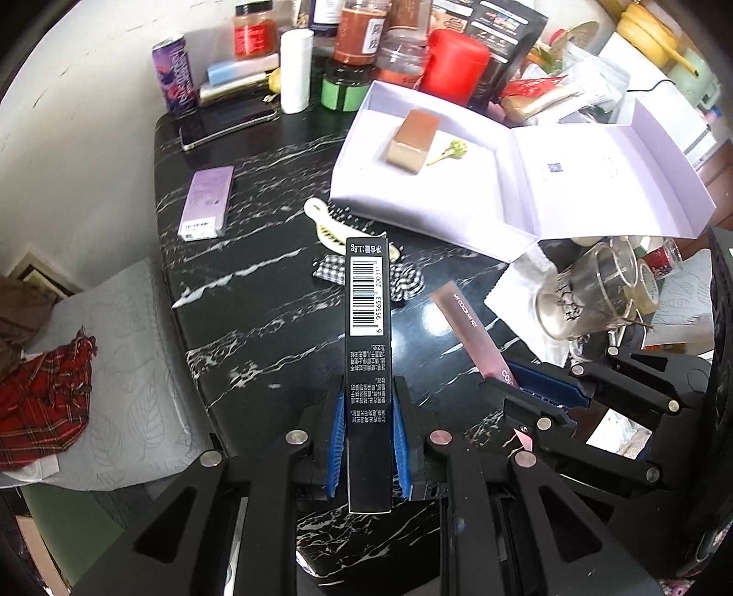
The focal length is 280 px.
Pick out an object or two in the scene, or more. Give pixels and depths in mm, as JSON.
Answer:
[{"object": "grey leaf-patterned cushioned seat", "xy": [133, 367], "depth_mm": 425}, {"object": "black worktop", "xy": [257, 294], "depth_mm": 241}]

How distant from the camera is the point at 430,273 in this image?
27.7 centimetres

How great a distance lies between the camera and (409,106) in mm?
332

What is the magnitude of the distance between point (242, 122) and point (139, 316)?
44.7cm

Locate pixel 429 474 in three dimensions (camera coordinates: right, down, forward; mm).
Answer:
(18, 47, 69)

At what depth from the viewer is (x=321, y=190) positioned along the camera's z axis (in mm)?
288

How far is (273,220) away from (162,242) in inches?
5.06

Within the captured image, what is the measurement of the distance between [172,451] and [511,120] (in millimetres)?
910

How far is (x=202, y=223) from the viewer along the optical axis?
235mm

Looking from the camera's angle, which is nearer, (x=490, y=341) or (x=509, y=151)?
(x=490, y=341)

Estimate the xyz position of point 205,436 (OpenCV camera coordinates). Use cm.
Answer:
(-32.1, 25.4, 45.7)

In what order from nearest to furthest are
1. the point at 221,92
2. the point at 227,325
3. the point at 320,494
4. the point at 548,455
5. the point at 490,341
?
the point at 320,494
the point at 548,455
the point at 490,341
the point at 227,325
the point at 221,92

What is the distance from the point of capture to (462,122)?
0.337 meters

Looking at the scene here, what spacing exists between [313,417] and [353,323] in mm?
38

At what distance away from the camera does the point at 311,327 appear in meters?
0.240

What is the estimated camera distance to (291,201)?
0.277 metres

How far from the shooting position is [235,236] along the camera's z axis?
0.254 metres

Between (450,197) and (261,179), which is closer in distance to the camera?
(261,179)
